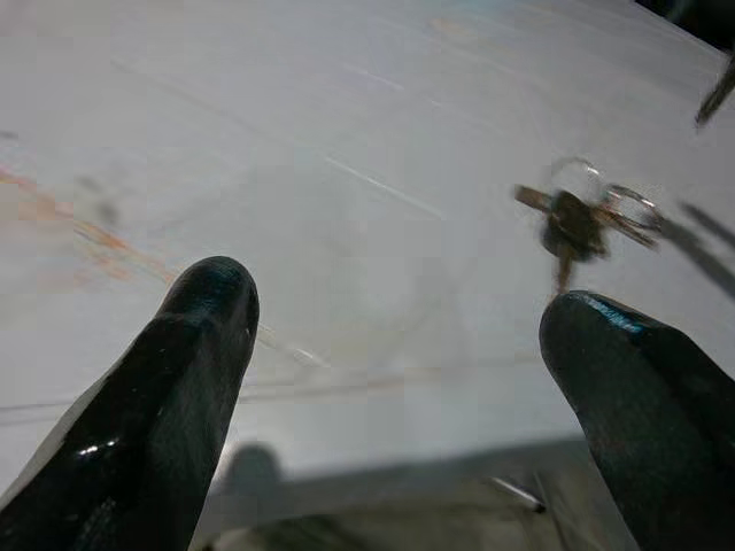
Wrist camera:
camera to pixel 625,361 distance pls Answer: 7.9 cm
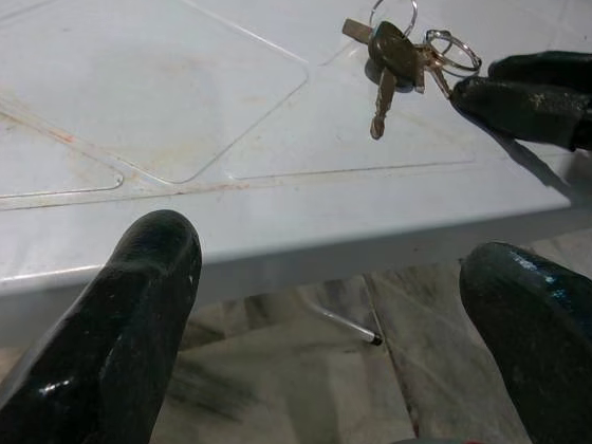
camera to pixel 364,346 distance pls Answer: 93.5 cm
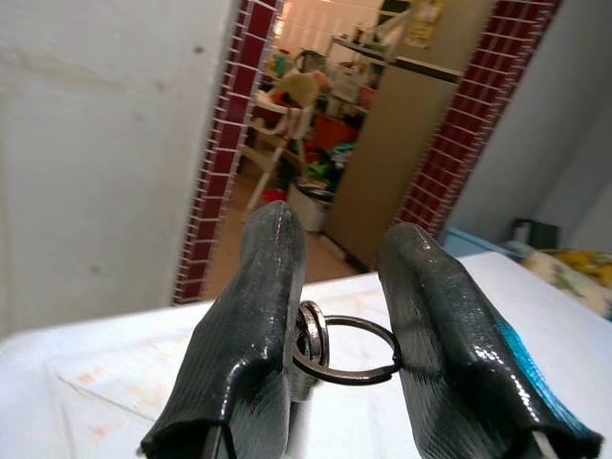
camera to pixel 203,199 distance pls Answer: 81.2 cm
